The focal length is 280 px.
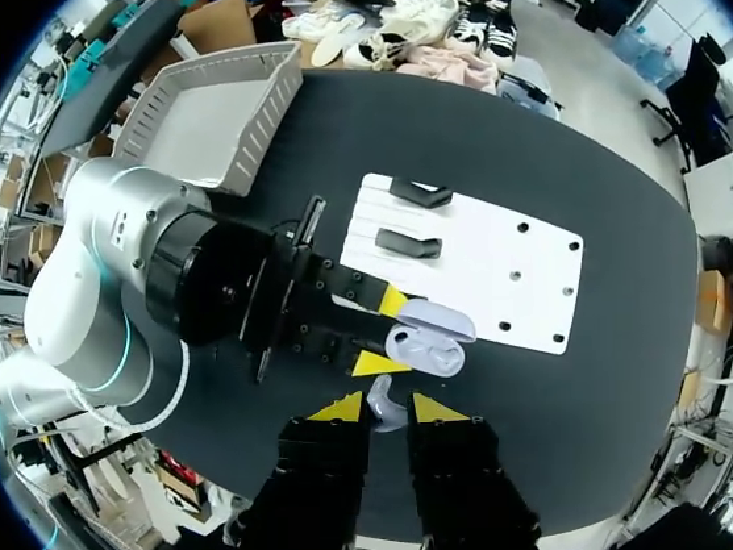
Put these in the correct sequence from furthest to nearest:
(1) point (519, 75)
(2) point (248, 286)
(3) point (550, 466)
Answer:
(1) point (519, 75) → (3) point (550, 466) → (2) point (248, 286)

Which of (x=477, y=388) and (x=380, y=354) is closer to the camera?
(x=380, y=354)

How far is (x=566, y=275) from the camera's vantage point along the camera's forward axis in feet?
0.933

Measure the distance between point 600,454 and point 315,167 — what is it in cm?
62.5

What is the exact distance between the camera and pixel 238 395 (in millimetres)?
325

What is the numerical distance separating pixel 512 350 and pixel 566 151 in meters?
0.304

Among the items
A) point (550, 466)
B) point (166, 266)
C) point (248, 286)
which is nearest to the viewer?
point (166, 266)

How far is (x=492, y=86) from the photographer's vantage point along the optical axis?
491mm

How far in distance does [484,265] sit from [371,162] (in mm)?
187

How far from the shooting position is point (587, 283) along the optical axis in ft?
0.941

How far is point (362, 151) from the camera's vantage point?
0.334m

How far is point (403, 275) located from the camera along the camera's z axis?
307mm

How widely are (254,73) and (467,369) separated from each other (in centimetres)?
55.4

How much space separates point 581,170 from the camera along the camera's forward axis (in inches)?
11.80

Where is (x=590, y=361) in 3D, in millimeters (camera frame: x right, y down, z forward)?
(306, 116, 277)

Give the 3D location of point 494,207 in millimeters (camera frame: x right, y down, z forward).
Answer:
(151, -83, 302)

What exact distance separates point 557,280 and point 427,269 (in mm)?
169

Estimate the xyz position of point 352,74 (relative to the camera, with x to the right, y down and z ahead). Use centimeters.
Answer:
(-2.9, -31.3, 35.1)

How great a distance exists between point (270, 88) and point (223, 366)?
1.197ft

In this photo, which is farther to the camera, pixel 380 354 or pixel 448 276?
pixel 448 276

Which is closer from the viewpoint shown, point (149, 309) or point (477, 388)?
point (149, 309)

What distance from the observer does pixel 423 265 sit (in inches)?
12.04

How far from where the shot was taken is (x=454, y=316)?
150mm
